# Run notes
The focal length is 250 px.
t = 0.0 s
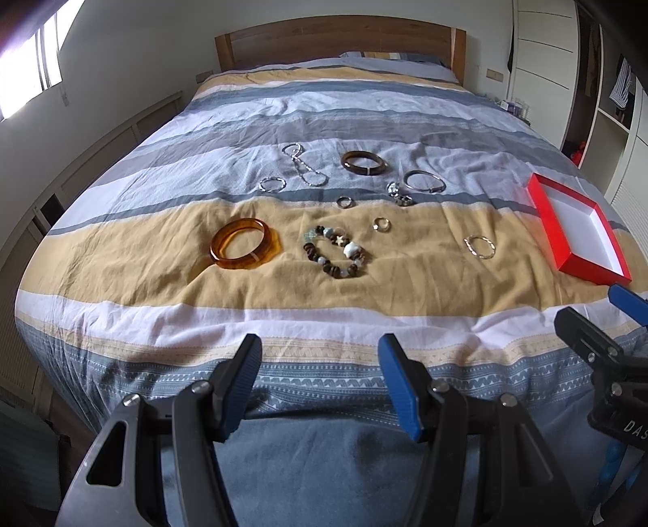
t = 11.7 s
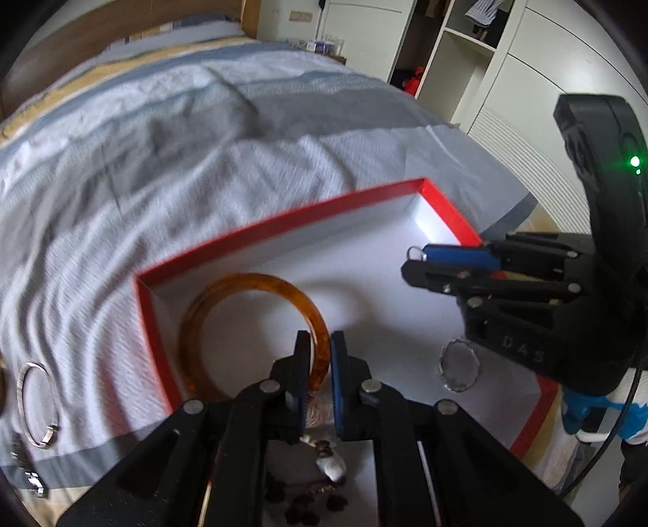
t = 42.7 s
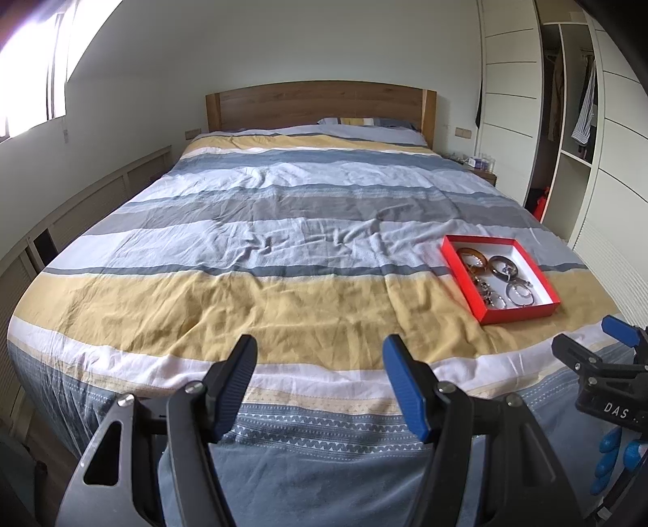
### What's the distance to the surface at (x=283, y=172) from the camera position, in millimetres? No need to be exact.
907 mm.

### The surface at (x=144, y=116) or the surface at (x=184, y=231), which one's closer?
The surface at (x=184, y=231).

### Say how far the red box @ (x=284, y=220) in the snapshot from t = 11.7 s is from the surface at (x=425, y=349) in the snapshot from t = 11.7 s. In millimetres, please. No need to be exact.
119 mm.

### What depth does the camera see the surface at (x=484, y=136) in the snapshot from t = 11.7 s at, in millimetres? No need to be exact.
786 mm.

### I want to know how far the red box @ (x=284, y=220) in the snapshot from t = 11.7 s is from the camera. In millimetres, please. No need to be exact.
134 mm.

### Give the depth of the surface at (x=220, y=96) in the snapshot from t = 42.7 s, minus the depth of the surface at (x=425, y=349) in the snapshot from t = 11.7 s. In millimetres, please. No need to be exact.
1375 mm.

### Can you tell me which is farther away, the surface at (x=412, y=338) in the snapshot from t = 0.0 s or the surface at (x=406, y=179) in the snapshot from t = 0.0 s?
The surface at (x=406, y=179) in the snapshot from t = 0.0 s.

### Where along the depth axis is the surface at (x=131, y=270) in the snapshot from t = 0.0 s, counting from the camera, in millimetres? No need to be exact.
266 mm.

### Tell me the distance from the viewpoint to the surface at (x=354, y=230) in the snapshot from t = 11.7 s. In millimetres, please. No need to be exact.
176 mm.

